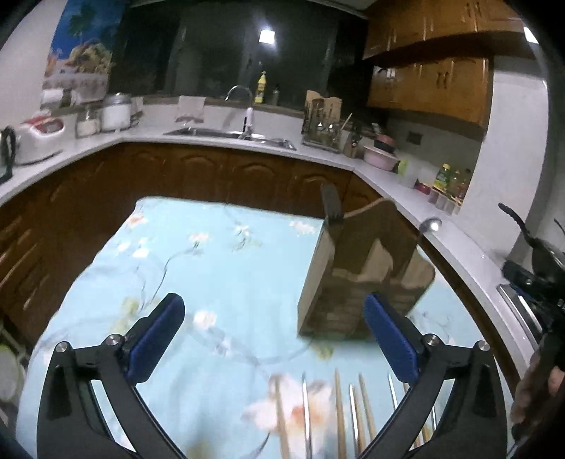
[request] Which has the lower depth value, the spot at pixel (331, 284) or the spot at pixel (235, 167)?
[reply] The spot at pixel (331, 284).
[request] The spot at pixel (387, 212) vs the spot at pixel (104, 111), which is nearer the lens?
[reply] The spot at pixel (387, 212).
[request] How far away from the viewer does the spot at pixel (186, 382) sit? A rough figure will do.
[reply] 18 centimeters.
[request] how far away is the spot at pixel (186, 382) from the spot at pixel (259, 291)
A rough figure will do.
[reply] 18 centimeters.
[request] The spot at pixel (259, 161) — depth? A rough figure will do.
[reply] 117 centimeters.
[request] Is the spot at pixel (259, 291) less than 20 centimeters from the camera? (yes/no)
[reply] No.
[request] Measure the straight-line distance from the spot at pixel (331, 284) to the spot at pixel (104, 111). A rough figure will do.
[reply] 179 centimeters.
